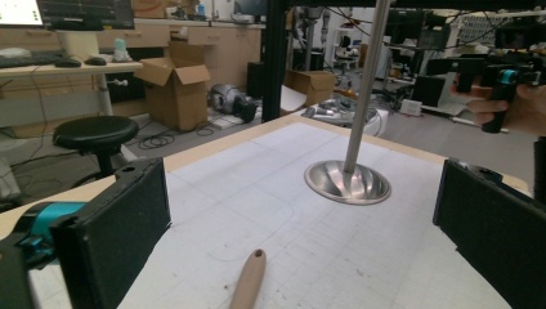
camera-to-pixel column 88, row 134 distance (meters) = 1.121
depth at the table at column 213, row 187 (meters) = 0.453
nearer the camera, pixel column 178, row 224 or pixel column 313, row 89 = pixel column 178, row 224
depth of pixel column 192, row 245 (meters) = 0.335
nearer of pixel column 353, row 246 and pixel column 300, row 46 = pixel column 353, row 246
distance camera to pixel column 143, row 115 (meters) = 2.669
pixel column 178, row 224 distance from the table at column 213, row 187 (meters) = 0.099
